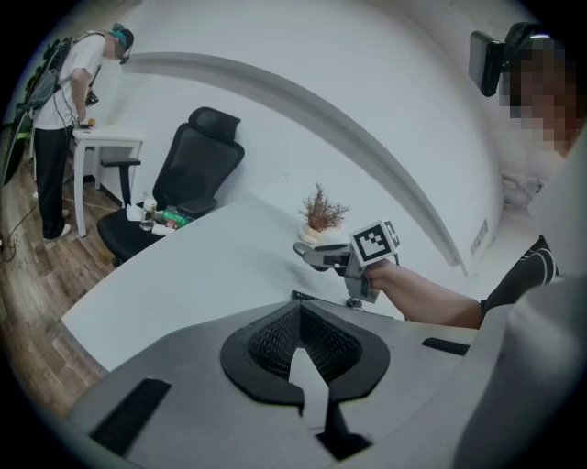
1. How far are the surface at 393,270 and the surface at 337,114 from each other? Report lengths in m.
about 0.912 m
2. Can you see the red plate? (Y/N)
N
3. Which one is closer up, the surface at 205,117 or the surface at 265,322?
the surface at 265,322
